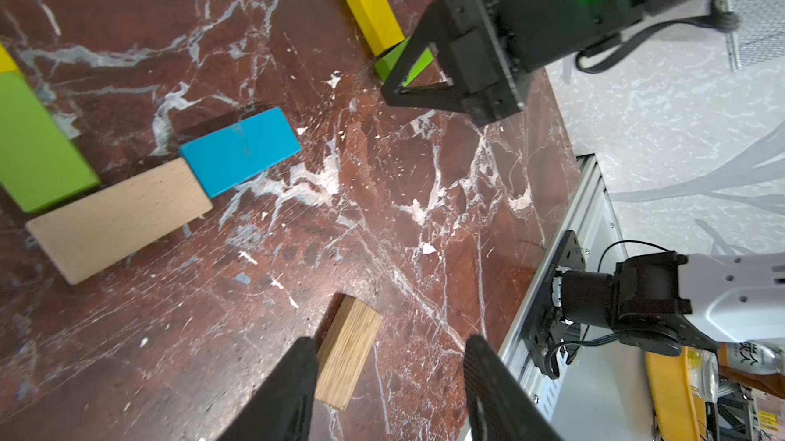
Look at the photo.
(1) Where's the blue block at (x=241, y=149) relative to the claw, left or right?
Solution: left
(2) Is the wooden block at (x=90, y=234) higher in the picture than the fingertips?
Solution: yes
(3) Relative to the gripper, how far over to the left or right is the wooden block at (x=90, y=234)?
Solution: left: 13.0cm
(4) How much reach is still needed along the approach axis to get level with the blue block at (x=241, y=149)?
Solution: 9.8cm
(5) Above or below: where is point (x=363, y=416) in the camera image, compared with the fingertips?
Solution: below
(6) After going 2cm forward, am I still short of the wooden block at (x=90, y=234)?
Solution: yes
